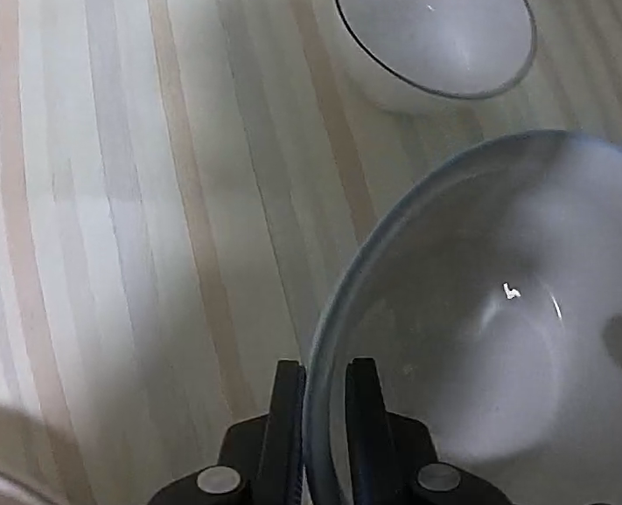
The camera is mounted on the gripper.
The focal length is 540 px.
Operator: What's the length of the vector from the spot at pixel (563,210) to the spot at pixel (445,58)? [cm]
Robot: 20.2 cm.
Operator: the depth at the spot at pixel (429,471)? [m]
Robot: 0.076 m.
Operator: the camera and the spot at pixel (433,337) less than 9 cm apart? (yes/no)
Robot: No.
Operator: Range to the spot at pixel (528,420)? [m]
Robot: 0.149 m.
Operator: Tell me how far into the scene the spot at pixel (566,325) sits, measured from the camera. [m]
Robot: 0.150 m.
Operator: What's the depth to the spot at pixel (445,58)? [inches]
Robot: 12.1 in.
